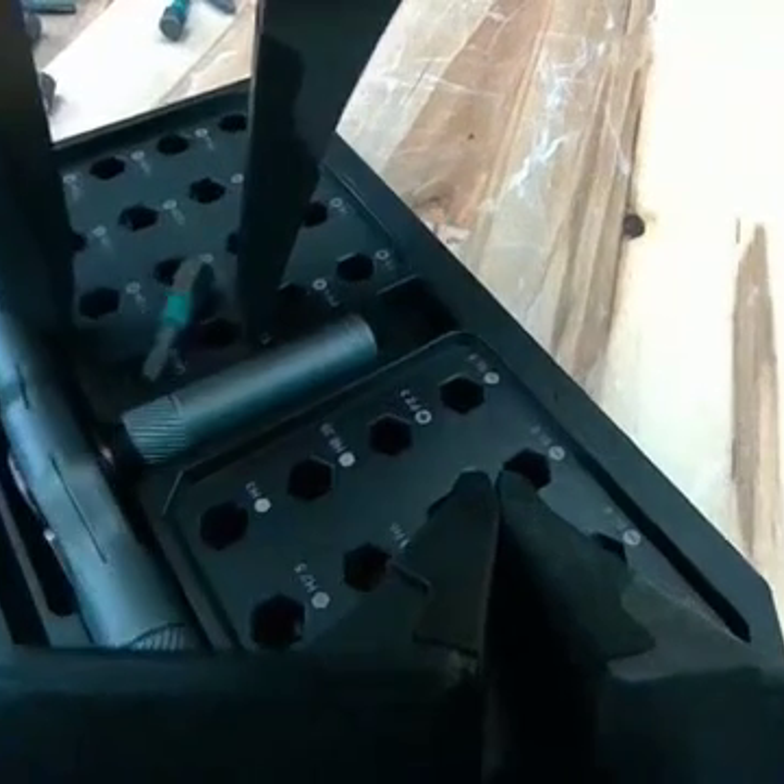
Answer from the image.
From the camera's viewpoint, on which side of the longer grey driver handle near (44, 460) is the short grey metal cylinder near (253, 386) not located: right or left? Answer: left
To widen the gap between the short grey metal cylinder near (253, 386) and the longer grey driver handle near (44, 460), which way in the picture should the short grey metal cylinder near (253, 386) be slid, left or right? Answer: right
